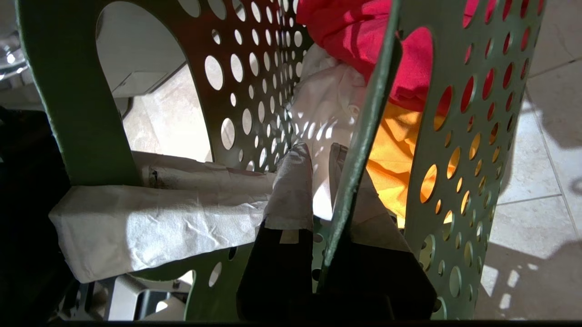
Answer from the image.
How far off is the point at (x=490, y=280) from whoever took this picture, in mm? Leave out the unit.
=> 511
